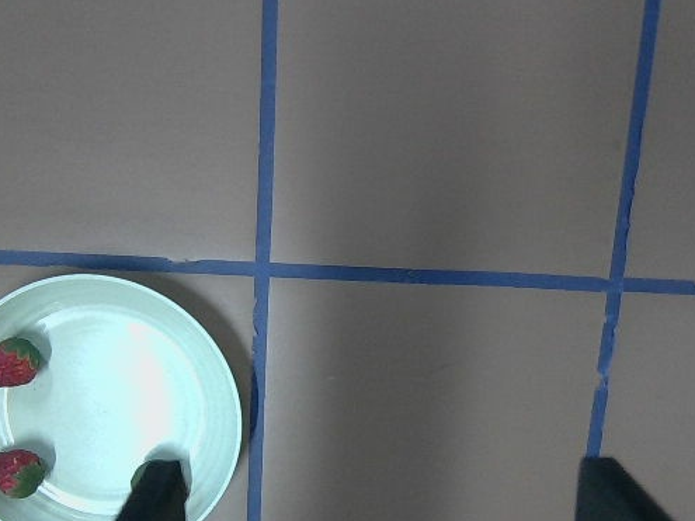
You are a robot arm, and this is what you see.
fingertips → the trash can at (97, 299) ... not in the image
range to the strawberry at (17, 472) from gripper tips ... 35.6 cm
